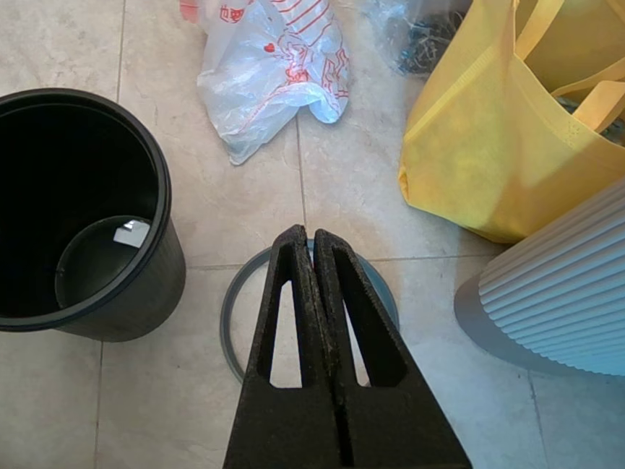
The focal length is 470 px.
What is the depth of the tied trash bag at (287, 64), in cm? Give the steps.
True size ≈ 23.8 cm
Opposite edges: (197, 85), (346, 52)
Apparent size = √((346 − 197)² + (85 − 52)²) = 153 px
Depth = focal length × true size / apparent size = 470 × 23.8 / 153 = 73.1 cm
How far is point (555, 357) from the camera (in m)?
0.569
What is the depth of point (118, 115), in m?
0.482
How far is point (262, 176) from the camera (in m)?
0.750
